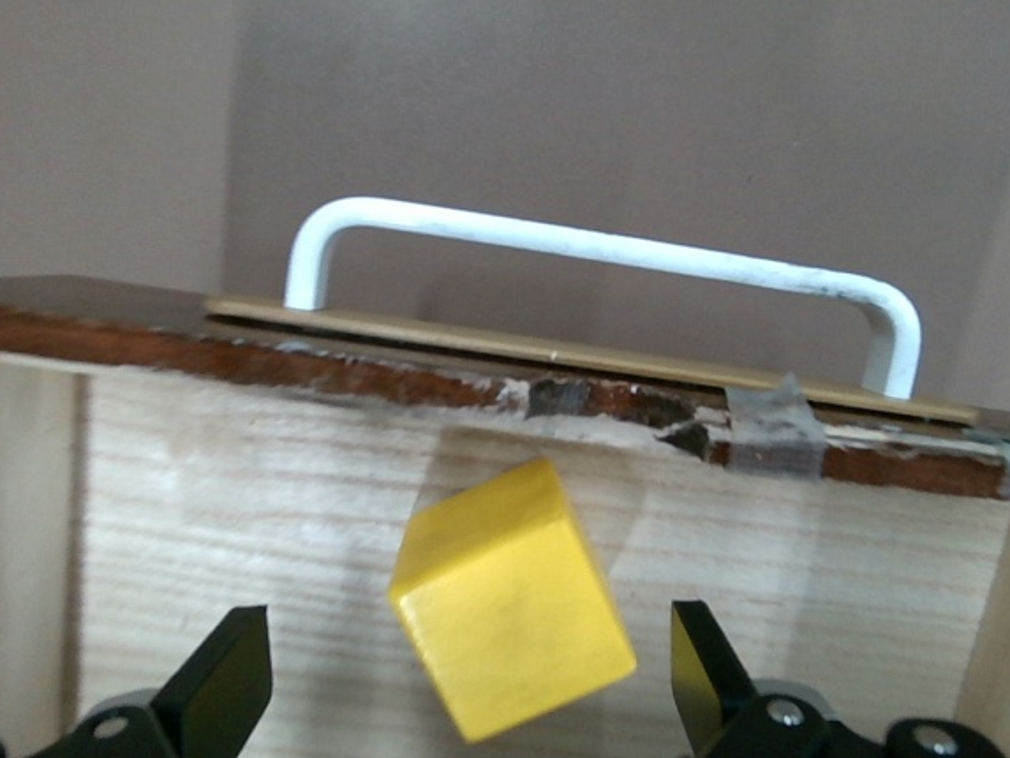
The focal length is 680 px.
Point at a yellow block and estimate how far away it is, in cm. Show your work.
Location: (508, 600)
Edge pixels: (410, 644), (595, 561)
Span in the image = sqrt((595 - 410)^2 + (644 - 561)^2) = 203 px
Actual span ≈ 5.0 cm
Depth = focal length * actual span / span in the image = 680 * 5.0 / 203 = 16.7 cm
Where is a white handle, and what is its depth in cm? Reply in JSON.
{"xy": [605, 249], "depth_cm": 17.0}
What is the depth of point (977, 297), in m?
0.324
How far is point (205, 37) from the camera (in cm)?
28.7
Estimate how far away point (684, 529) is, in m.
0.212
